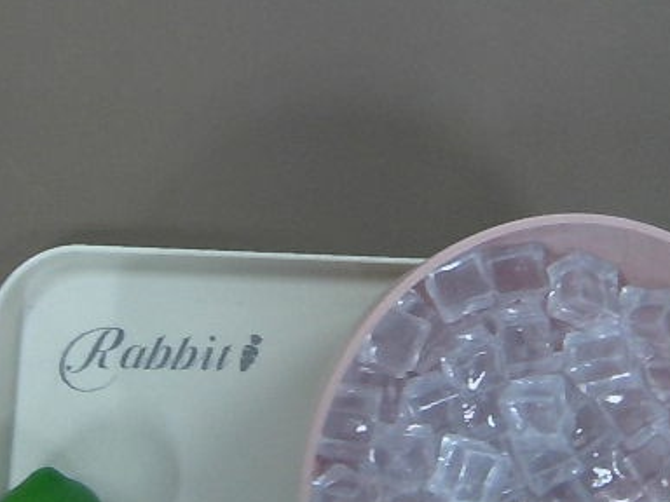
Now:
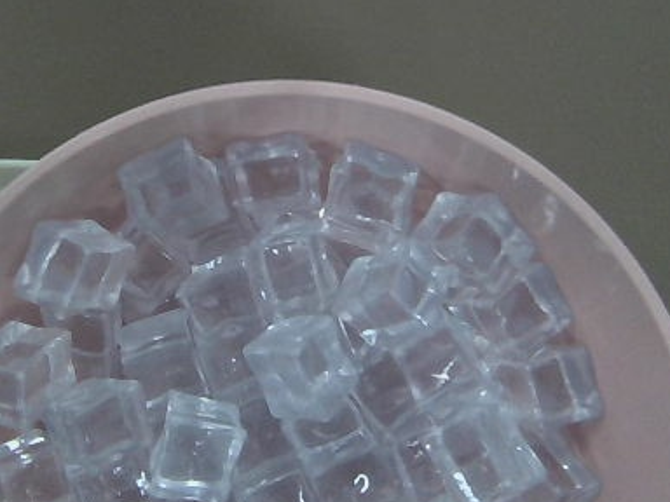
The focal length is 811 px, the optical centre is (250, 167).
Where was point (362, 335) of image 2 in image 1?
[578, 387]
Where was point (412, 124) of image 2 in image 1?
[642, 244]
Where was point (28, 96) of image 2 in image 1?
[278, 203]
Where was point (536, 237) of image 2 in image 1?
out of view
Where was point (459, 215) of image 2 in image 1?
[645, 303]
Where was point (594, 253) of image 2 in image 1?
out of view
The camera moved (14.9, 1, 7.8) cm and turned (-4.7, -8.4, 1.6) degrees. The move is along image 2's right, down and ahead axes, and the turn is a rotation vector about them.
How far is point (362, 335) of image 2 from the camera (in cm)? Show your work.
Same point in image 1: (578, 387)
Lens distortion: small
With the camera's turn undone = (578, 387) rotated by (4.7, 8.4, -1.6) degrees = (724, 319)
Disparity in x = 724 - 362 = 362 px
Pixels from centre = 724 - 250 = 474 px
Depth = (focal length · move right - pixels from centre · move ahead) / disparity = (811 · 14.9 - 474 · 7.8) / 362 = (12083.9 - 3697.2) / 362 = 8386.7 / 362 = 23.2 cm
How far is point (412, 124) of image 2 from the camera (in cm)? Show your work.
Same point in image 1: (642, 244)
Lens distortion: small
With the camera's turn undone = (642, 244) rotated by (4.7, 8.4, -1.6) degrees = (800, 167)
Disparity in x = 800 - 412 = 388 px
Pixels from centre = 800 - 250 = 550 px
Depth = (focal length · move right - pixels from centre · move ahead) / disparity = (811 · 14.9 - 550 · 7.8) / 388 = (12083.9 - 4290) / 388 = 7793.9 / 388 = 20.1 cm
